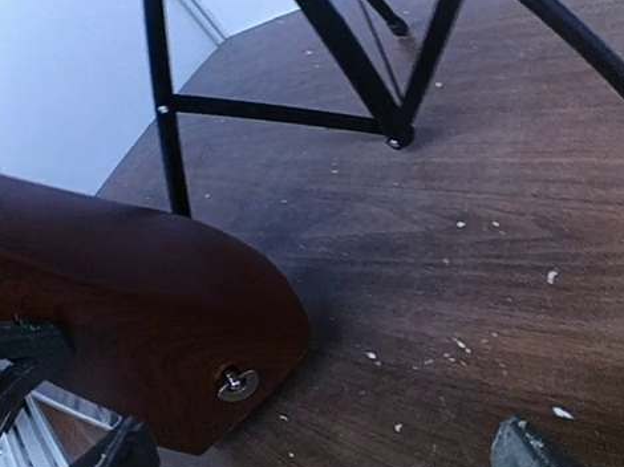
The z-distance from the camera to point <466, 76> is 13.1 in.
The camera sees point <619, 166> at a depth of 8.2 in.
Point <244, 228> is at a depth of 14.9 in.
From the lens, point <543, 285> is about 7.8 in away.
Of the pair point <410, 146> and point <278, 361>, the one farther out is point <410, 146>.
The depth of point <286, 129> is 17.7 in.
